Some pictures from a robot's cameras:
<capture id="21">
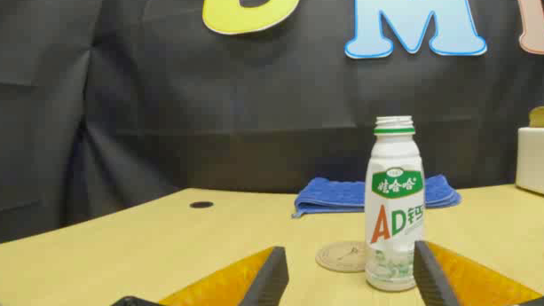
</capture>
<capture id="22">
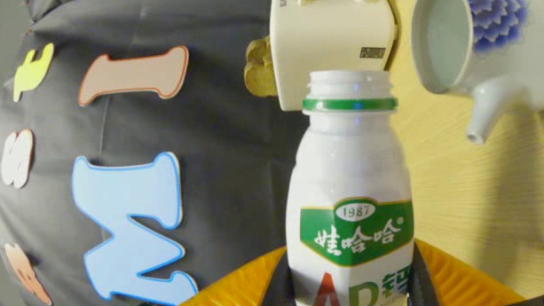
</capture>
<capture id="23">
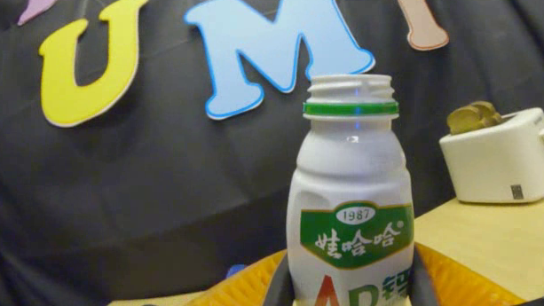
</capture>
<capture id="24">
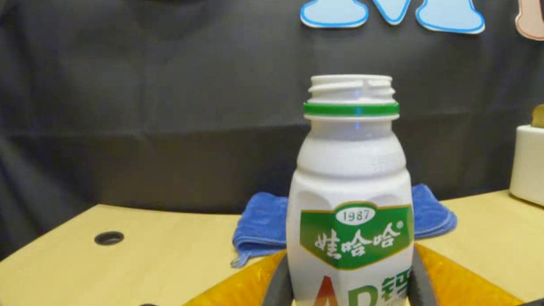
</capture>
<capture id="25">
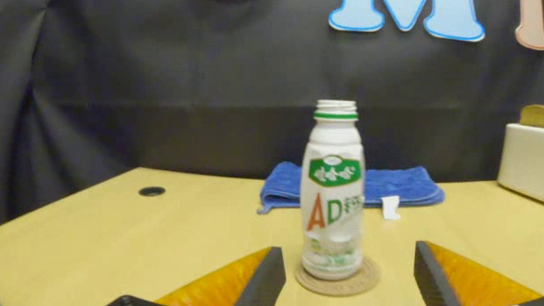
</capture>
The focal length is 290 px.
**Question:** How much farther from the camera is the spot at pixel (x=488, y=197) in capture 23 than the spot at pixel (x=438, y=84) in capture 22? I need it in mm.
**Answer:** 280

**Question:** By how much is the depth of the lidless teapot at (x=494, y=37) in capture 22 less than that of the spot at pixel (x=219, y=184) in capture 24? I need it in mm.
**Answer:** 436

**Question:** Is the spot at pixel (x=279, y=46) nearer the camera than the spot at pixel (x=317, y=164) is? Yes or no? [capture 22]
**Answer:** no

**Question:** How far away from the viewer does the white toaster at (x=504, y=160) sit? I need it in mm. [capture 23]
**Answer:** 360

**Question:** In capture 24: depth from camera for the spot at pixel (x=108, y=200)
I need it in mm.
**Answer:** 555

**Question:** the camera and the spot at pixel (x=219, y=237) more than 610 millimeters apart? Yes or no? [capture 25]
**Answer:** no

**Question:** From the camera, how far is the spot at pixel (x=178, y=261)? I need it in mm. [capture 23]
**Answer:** 546

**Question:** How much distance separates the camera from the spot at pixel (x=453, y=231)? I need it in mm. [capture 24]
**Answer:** 365

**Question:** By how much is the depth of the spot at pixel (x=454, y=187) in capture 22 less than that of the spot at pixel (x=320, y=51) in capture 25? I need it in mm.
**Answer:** 320

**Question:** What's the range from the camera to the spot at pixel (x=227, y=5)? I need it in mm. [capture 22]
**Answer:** 702

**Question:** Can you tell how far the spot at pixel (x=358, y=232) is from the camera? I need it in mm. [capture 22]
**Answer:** 99

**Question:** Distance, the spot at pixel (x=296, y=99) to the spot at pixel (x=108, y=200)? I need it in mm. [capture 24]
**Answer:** 480

